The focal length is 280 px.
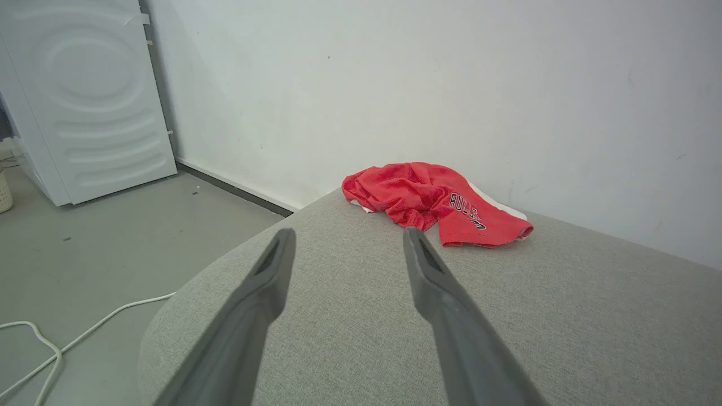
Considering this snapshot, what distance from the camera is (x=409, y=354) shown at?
9.18 inches

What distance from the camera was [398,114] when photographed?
2.270 ft

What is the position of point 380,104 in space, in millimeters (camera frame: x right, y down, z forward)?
(51, -285, 706)

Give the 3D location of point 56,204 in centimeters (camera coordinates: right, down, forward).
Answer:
(-112.7, -3.9, 96.7)

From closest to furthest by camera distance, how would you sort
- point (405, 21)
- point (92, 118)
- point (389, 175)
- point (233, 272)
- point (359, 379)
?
point (359, 379), point (233, 272), point (389, 175), point (405, 21), point (92, 118)

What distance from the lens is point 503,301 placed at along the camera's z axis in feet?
0.901

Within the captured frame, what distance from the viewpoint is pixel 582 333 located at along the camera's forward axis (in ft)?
0.797

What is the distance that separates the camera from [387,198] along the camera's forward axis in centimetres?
38.8

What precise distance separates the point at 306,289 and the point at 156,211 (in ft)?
3.529

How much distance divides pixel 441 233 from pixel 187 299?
0.314 meters

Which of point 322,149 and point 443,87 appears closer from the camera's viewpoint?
point 443,87

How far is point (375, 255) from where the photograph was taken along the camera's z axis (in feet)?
1.103

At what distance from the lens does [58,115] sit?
2.947 feet

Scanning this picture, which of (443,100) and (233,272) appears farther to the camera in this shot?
(443,100)

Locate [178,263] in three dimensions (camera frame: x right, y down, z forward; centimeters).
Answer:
(-55.2, 14.6, 82.6)

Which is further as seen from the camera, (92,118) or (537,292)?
(92,118)

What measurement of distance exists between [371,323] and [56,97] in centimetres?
132.0

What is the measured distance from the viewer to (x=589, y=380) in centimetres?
20.8

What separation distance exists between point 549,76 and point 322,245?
1.705 ft

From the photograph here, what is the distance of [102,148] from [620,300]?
1530mm

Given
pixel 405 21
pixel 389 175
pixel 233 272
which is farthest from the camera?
pixel 405 21

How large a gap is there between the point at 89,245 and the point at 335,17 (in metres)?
1.019

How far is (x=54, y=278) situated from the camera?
2.367ft
